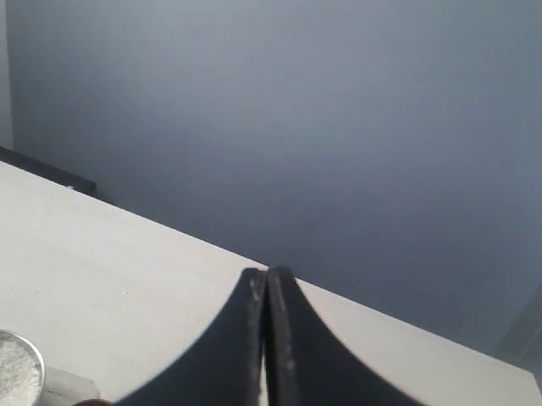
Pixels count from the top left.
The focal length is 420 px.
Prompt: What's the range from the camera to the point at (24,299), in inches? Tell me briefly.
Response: Close to 22.5 inches.

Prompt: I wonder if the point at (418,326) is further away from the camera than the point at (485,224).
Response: yes

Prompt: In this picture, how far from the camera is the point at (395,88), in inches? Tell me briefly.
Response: 33.7 inches or so.

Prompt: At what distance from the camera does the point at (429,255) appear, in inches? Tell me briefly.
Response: 38.4 inches or so.

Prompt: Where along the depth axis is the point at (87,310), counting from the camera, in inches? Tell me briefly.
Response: I'd estimate 22.8 inches.

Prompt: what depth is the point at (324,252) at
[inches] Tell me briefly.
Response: Its depth is about 41.6 inches.

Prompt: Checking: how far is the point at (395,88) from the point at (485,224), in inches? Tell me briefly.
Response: approx 14.1 inches

